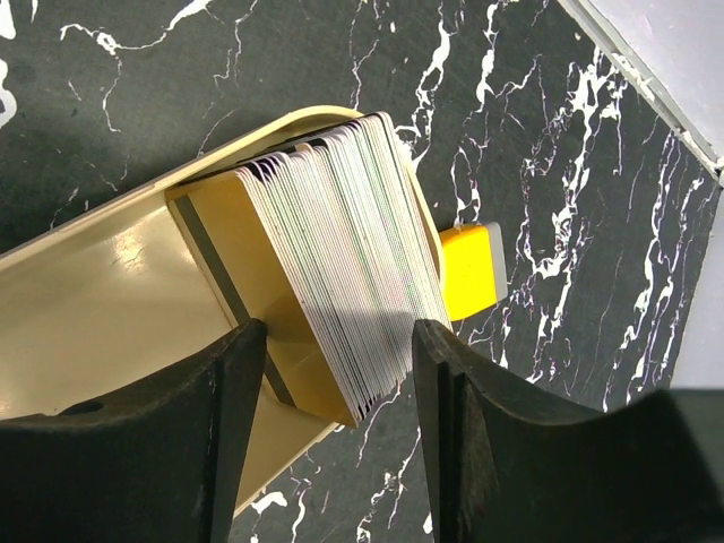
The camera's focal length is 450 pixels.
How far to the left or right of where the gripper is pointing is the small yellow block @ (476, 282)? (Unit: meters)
right 0.067 meters
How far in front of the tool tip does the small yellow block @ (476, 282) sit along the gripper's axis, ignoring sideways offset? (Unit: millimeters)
roughly 57 millimeters
